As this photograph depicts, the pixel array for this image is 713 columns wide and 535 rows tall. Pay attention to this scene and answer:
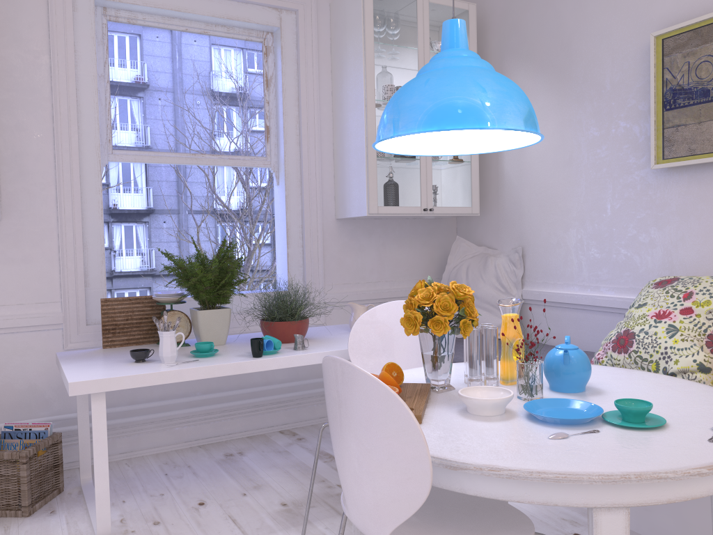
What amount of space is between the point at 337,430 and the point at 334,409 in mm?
48

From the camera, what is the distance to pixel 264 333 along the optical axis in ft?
9.62

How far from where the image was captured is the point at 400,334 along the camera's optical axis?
256cm

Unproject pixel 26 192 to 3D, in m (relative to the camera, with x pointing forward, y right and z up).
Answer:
(3.00, -1.60, 0.36)

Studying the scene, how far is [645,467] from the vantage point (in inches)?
48.4

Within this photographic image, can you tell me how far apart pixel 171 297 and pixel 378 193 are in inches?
51.1

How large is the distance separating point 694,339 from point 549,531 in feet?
3.02

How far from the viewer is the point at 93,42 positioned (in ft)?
10.4

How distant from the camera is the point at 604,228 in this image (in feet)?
10.6

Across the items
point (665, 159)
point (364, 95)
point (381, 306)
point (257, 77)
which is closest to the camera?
point (381, 306)

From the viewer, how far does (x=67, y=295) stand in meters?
3.09

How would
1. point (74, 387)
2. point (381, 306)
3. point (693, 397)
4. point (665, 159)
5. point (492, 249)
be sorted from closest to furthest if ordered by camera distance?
point (693, 397), point (74, 387), point (381, 306), point (665, 159), point (492, 249)

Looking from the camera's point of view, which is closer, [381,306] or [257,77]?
[381,306]

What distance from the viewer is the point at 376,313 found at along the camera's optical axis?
258 centimetres

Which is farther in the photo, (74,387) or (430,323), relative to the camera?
(74,387)

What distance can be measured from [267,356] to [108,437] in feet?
3.92

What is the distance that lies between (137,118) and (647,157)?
8.70ft

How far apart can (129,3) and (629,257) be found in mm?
2889

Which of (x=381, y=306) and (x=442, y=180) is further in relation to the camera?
(x=442, y=180)

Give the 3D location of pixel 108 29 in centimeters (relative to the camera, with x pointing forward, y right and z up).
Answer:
(330, -133, 127)

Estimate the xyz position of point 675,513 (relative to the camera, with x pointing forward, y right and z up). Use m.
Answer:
(2.13, 1.10, -0.85)

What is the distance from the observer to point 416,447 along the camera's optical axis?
1207mm

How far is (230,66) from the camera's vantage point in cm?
363
